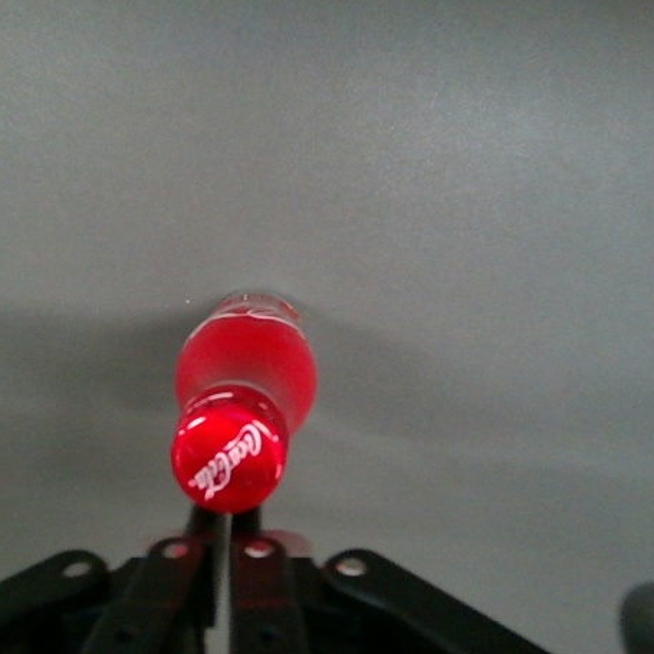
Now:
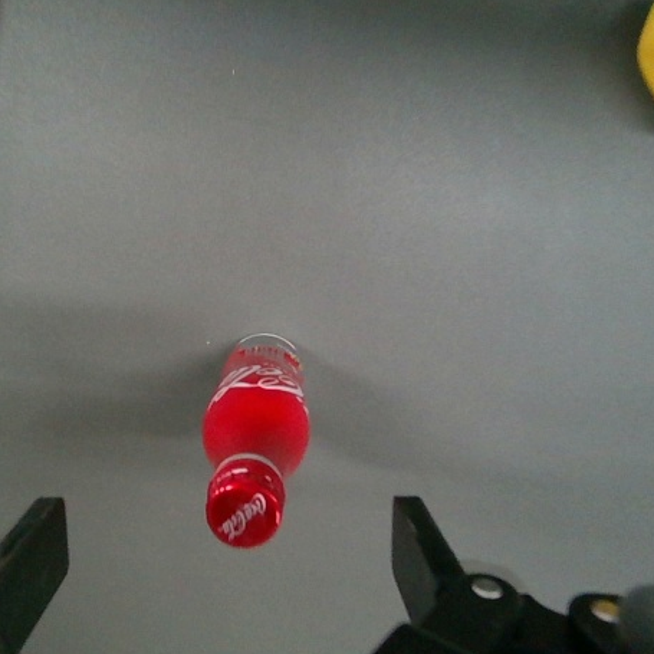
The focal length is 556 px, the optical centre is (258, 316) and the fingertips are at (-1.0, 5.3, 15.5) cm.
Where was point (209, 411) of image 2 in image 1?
[184, 348]
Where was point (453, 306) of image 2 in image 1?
[481, 250]
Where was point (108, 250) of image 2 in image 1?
[65, 192]
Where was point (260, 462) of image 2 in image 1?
[252, 389]
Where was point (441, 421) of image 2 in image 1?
[471, 389]
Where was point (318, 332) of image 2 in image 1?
[321, 284]
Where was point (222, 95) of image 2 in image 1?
out of view
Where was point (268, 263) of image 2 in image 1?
[257, 203]
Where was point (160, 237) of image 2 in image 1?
[126, 175]
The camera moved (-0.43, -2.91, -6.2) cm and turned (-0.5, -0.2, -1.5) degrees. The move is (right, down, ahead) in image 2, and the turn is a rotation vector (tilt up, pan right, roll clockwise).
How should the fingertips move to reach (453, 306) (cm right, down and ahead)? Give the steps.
Match in image 1: (481, 250)
Lens distortion: small
Corrected for the turn = (481, 250) rotated by (0.5, 0.2, 1.5) degrees = (485, 251)
Disparity in y = 251 − 306 = -55 px
Pixels from centre = 251 − 316 = -65 px
Depth = (focal length × move down − pixels from centre × move ahead) / disparity = (556 × (-2.91) − (-65) × (-6.2)) / (-55) = (-1617.96 − 403) / (-55) = -2020.96 / (-55) = 36.7 cm
Right of the camera = (x − centre x) × depth / focal length = (453 − 258) × 36.7 / 556 = 12.9 cm
Down from the camera = (y − centre y) × depth / focal length = (306 − 316) × 36.7 / 556 = -0.7 cm
Offset = (right, down, depth) − fingertips = (12.9, -0.7, 36.7) − (-1.0, 5.3, 15.5) = (13.9, -6.0, 21.2) cm
Would closing now pinch that exact spot? no
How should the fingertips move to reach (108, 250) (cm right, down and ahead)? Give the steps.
Match in image 1: (65, 192)
Lens distortion: small
Corrected for the turn = (65, 192) rotated by (0.5, 0.2, 1.5) degrees = (70, 182)
Disparity in y = 182 − 250 = -68 px
Pixels from centre = 182 − 316 = -134 px
Depth = (focal length × move down − pixels from centre × move ahead) / disparity = (556 × (-2.91) − (-134) × (-6.2)) / (-68) = (-1617.96 − 830.8) / (-68) = -2448.76 / (-68) = 36.0 cm
Right of the camera = (x − centre x) × depth / focal length = (108 − 258) × 36.0 / 556 = -9.7 cm
Down from the camera = (y − centre y) × depth / focal length = (250 − 316) × 36.0 / 556 = -4.3 cm
Offset = (right, down, depth) − fingertips = (-9.7, -4.3, 36.0) − (-1.0, 5.3, 15.5) = (-8.7, -9.6, 20.5) cm
Would closing now pinch that exact spot? no
